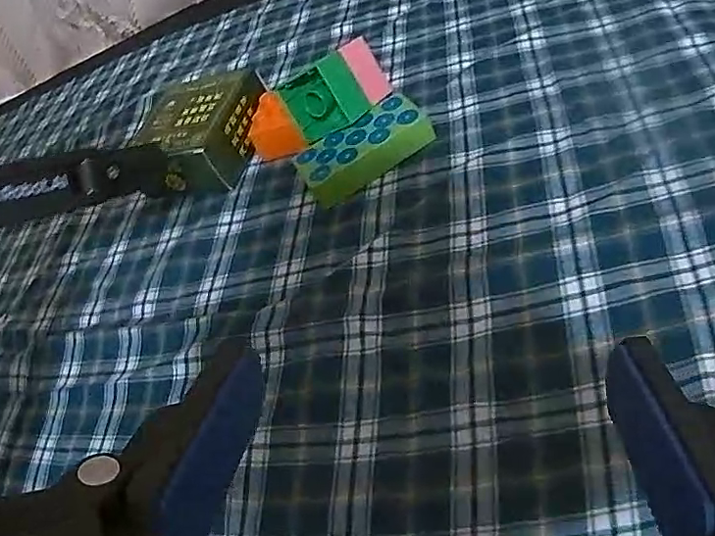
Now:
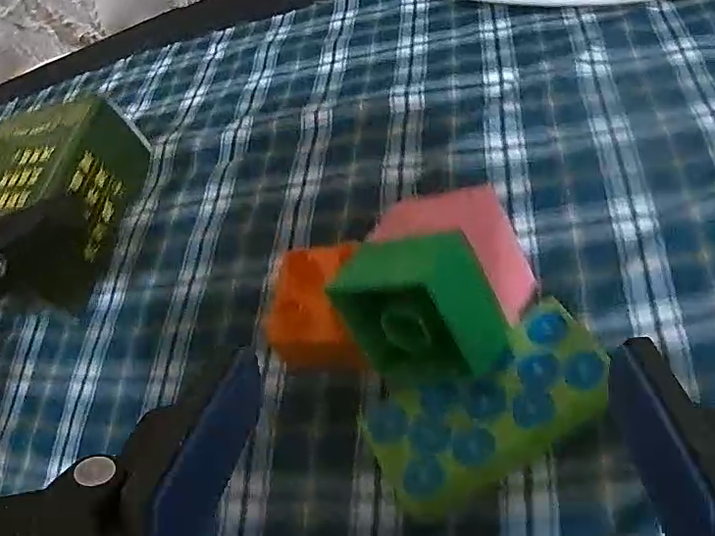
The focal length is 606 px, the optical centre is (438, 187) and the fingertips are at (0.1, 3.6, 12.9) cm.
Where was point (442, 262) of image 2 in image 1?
[330, 67]
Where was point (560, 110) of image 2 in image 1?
[430, 20]
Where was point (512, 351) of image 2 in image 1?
[374, 118]
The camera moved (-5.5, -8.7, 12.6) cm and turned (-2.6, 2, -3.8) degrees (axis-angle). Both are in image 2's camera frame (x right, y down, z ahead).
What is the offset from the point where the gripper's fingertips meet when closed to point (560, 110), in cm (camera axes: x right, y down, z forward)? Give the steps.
In image 1: (430, 20)
Lens distortion: small
Corrected for the turn = (430, 20) rotated by (2.6, -2, 3.8) degrees = (421, -11)
Parallax in x = 421 − 560 = -139 px
Pixels from centre = 421 − 438 = -17 px
Depth = (focal length × move right − pixels from centre × move ahead) ÷ parallax = (606 × (-5.5) − (-17) × 12.6) ÷ (-139) = (-3333 − (-214.2)) ÷ (-139) = -3118.8 ÷ (-139) = 22.4 cm
Right of the camera = (x − centre x) × depth ÷ focal length = (560 − 438) × 22.4 ÷ 606 = 4.5 cm
Down from the camera = (y − centre y) × depth ÷ focal length = (110 − 187) × 22.4 ÷ 606 = -2.8 cm
Offset = (right, down, depth) − fingertips = (4.5, -2.8, 22.4) − (0.1, 3.6, 12.9) = (4.4, -6.4, 9.5) cm
Is that point where the fingertips would close? no
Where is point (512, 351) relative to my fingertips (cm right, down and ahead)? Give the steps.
In image 1: (374, 118)
Lens distortion: small
Corrected for the turn = (374, 118) rotated by (2.6, -2, 3.8) degrees = (358, 85)
Parallax in y = 85 − 351 = -266 px
Pixels from centre = 85 − 187 = -102 px
Depth = (focal length × move down − pixels from centre × move ahead) ÷ parallax = (606 × (-8.7) − (-102) × 12.6) ÷ (-266) = (-5272.2 − (-1285.2)) ÷ (-266) = -3987 ÷ (-266) = 15.0 cm
Right of the camera ≈ 1.9 cm
Down from the camera ≈ 4.2 cm
Offset = (right, down, depth) − fingertips = (1.9, 4.2, 15.0) − (0.1, 3.6, 12.9) = (1.8, 0.6, 2.1) cm
Is that point where the fingertips would close? no
